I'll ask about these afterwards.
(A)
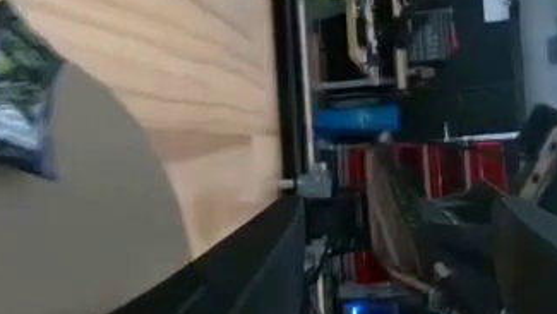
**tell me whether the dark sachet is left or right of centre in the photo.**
left

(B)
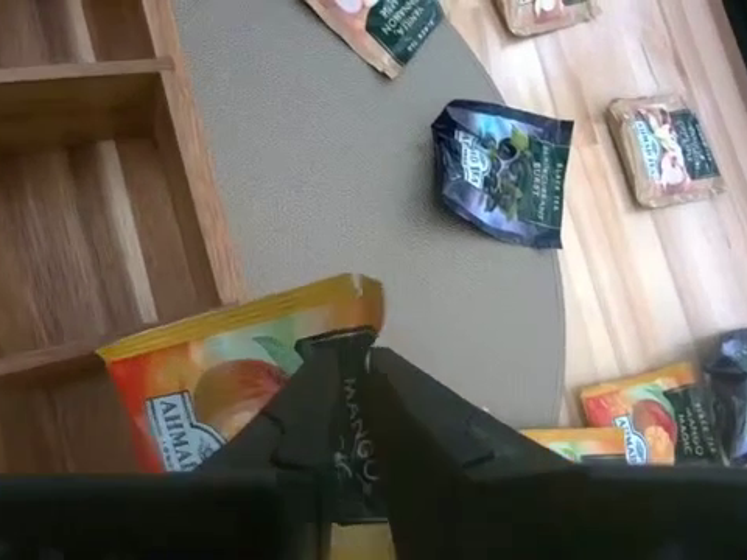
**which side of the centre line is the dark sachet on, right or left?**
right

